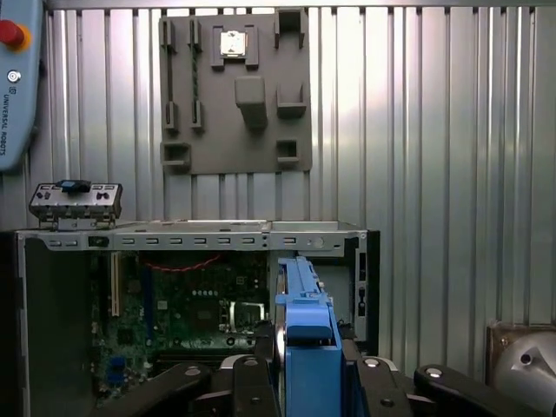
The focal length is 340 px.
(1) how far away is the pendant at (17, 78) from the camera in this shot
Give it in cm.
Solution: 44.1
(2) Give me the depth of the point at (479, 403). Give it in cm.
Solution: 9.0
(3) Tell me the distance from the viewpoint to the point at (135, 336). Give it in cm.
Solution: 47.2
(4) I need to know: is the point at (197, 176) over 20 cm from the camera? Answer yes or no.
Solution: yes
